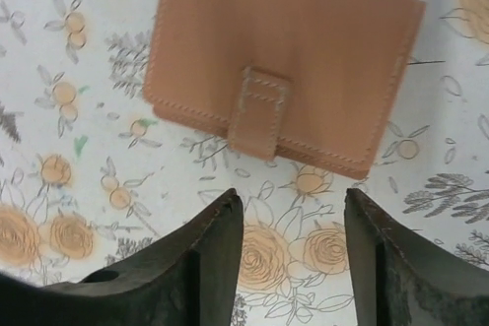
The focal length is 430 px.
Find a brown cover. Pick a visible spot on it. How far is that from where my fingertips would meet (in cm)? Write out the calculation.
Where the fingertips would meet: at (293, 199), depth ≈ 14.9 cm
Brown cover: at (284, 38), depth ≈ 17.1 cm
Ahead = object depth - fingertip depth = 17.1 - 14.9 = 2.2 cm
Right of the fingertips ≈ -0.4 cm
Down from the fingertips ≈ -6.1 cm
Distance = √(ahead² + right² + down²) = √(2.2² + (-0.4)² + (-6.1)²) = 6.5 cm
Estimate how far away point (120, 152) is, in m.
0.22
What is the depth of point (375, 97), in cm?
17.1
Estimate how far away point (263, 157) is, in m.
0.18
